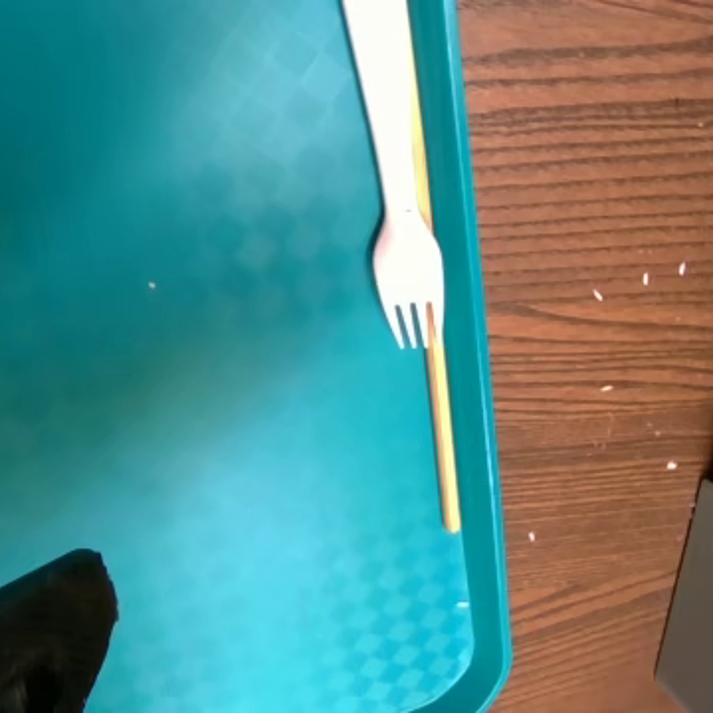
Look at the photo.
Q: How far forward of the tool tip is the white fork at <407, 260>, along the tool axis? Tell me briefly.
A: Around 160 mm to go.
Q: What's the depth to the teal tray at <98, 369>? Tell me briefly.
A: About 228 mm.
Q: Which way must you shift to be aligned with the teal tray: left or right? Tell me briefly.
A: It's left for the teal tray.
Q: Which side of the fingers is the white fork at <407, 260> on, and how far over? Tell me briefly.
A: Should be 4 mm to the left.
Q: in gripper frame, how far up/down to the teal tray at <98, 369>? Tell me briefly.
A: It's 32 mm down.
